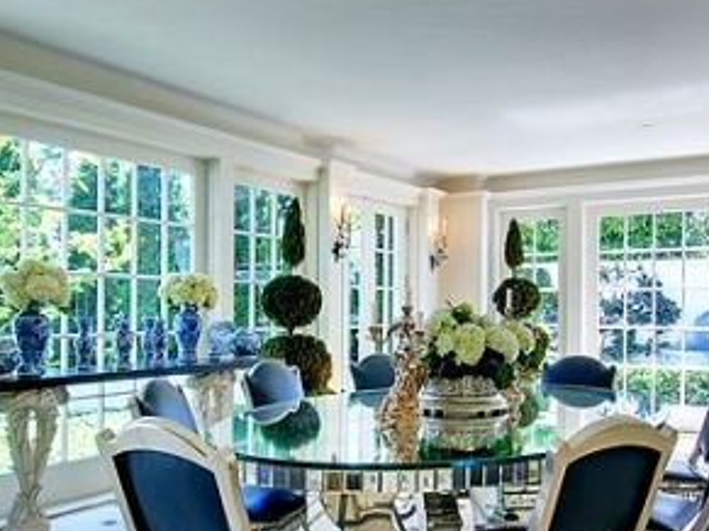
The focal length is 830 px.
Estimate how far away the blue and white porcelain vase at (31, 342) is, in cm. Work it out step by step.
Edges: (33, 302), (33, 373)
True span ≈ 35.7 cm
Span in the image = 373 - 302 = 71 px
Distance = focal length * true span / span in the image = 830 * 35.7 / 71 = 417.3 cm
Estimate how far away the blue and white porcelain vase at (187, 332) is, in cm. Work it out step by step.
Edges: (189, 304), (188, 361)
True span ≈ 36.0 cm
Span in the image = sqrt((189 - 188)^2 + (361 - 304)^2) = 57 px
Distance = focal length * true span / span in the image = 830 * 36.0 / 57 = 524.2 cm
